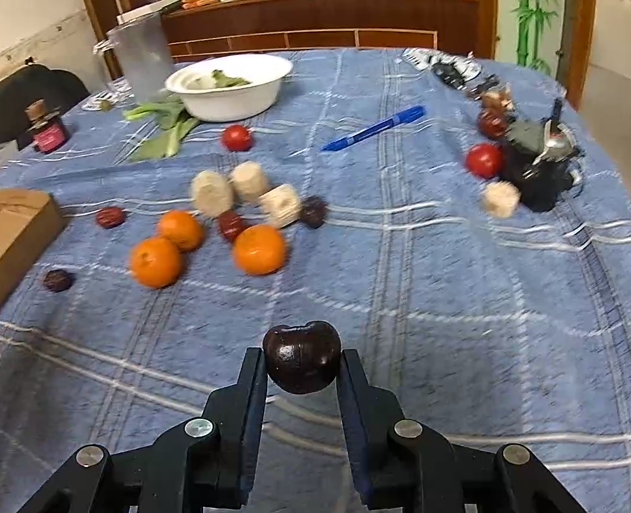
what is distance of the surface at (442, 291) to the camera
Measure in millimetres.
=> Approximately 210 mm.
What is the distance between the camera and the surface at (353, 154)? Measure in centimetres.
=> Approximately 30.6 cm.
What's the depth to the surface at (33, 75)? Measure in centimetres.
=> Approximately 96.5 cm.
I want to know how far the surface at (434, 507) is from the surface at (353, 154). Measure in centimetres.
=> Approximately 28.8 cm.
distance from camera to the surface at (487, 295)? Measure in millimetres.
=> Approximately 198 mm.
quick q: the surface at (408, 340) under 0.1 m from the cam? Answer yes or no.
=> No.
